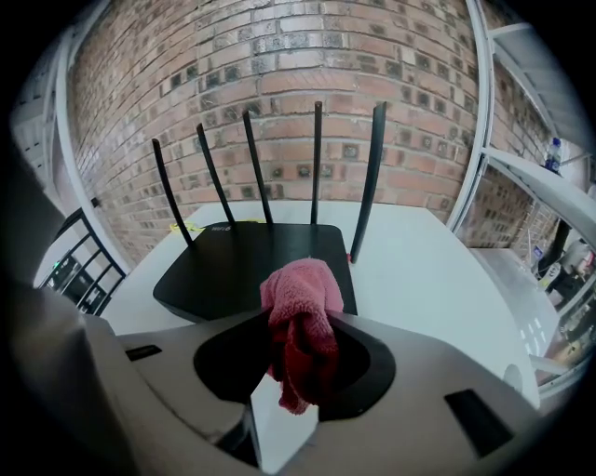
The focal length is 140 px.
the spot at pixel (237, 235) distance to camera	0.225 m
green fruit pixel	no green fruit in this image
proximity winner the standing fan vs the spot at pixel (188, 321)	no standing fan visible
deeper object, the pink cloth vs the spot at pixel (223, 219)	the spot at pixel (223, 219)
